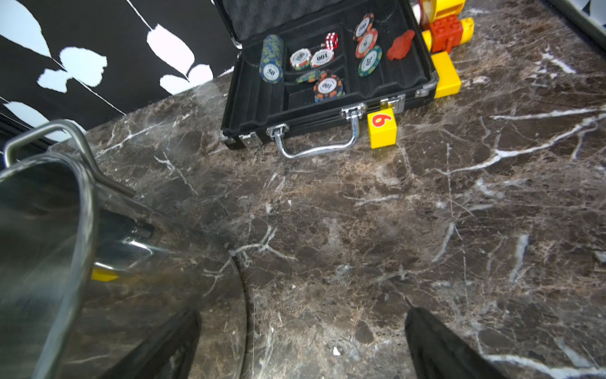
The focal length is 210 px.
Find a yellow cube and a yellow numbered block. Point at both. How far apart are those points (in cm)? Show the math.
Yellow cube: pixel (382, 120), depth ~ 23.3 cm
Yellow numbered block: pixel (449, 84), depth ~ 23.9 cm
Offset across the image ~ 8.8 cm
Depth offset = 23.9 - 23.3 = 0.6 cm
Total distance = sqrt(offset across the image**2 + depth offset**2) = sqrt(8.8**2 + 0.6**2) = 8.8 cm
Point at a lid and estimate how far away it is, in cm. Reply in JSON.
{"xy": [249, 17], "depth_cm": 36.1}
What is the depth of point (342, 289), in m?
0.212
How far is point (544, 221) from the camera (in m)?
0.183
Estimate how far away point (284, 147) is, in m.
0.301
